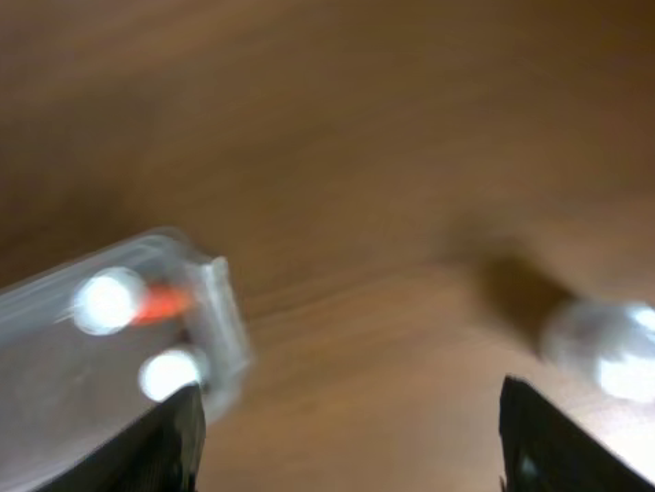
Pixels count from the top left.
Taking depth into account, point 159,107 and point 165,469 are 0.405 m apart.
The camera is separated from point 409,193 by 0.391 m.
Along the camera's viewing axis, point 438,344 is 0.378 m out.
